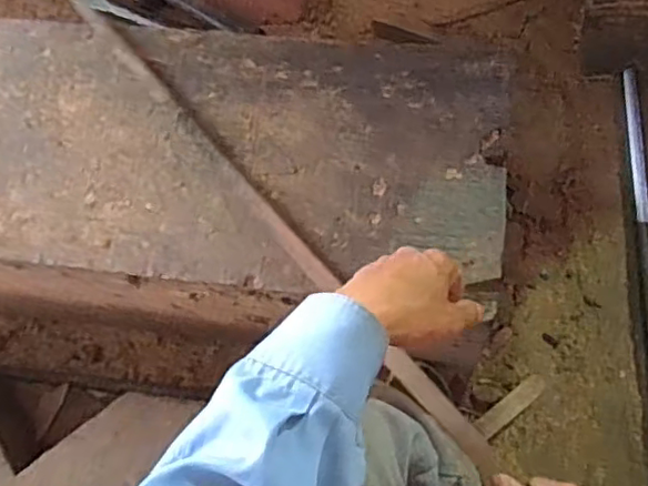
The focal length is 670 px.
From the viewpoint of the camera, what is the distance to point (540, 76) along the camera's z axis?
103.8 centimetres

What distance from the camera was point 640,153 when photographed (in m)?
0.94

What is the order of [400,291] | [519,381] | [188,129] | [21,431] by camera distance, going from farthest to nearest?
[21,431] > [519,381] > [188,129] > [400,291]

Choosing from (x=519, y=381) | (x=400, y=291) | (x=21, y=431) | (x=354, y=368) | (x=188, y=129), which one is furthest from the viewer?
(x=21, y=431)

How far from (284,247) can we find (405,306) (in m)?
0.29

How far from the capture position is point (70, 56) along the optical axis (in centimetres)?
84.1

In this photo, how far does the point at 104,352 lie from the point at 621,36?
876 millimetres

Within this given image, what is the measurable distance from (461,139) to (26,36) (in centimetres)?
54.9

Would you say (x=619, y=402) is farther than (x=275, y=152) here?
Yes

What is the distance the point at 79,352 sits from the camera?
987 mm

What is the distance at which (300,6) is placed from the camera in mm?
1178

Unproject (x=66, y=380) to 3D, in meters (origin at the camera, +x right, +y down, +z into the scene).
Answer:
(-0.343, 0.183, 0.969)

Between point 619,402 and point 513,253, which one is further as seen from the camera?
point 513,253

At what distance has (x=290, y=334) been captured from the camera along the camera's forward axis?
0.42 m

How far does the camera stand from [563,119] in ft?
3.31

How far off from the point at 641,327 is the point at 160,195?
619 mm

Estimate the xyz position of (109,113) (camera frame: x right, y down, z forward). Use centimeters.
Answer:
(-24.1, -14.8, 79.7)

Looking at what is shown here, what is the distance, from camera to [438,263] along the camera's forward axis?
468 mm

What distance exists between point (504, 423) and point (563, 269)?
8.98 inches

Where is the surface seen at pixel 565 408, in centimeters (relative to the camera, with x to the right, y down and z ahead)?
(31.0, 21.3, 84.0)

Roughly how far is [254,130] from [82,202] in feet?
0.65

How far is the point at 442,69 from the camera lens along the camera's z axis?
0.75 metres

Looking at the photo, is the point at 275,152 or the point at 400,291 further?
the point at 275,152
